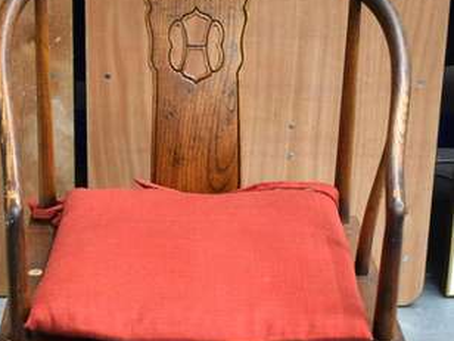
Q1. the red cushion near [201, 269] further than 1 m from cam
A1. Yes.

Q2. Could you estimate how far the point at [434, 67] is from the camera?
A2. About 2.98 m.

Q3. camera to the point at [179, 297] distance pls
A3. About 2.15 m.

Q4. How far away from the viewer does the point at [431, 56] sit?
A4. About 2.97 m.

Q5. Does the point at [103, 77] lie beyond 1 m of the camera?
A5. Yes.

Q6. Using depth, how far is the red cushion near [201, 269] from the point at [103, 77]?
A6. About 0.84 m.

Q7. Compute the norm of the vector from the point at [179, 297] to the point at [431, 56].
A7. About 1.02 m.

